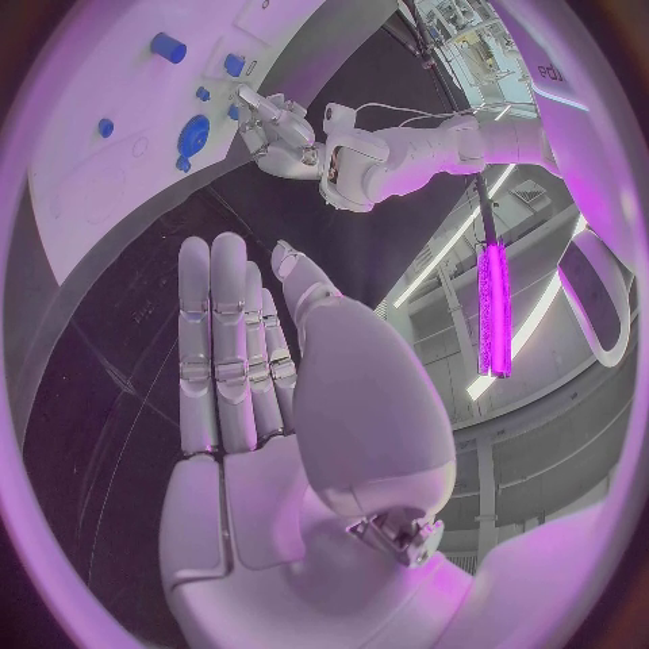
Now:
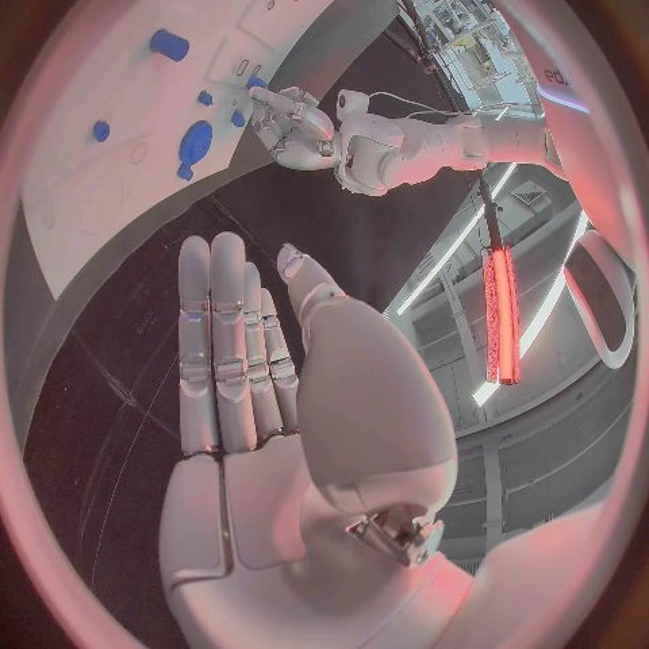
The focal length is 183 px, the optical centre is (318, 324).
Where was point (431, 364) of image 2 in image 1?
[427, 358]
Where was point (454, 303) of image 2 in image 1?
[452, 298]
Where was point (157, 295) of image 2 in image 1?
[155, 284]
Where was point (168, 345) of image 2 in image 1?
[165, 333]
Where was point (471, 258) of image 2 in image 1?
[469, 254]
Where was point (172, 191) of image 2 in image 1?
[171, 182]
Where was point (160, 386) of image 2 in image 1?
[157, 373]
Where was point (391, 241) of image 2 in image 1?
[387, 234]
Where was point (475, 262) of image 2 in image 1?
[473, 258]
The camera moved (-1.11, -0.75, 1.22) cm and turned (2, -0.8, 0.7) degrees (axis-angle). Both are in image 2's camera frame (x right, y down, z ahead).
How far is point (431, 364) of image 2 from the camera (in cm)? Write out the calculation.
In image 1: (427, 358)
Lens distortion: too large to triangulate
Depth by eye: about 240.4 cm
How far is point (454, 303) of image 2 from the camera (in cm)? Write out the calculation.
In image 1: (452, 298)
Lens distortion: too large to triangulate
Depth by eye: about 200.5 cm
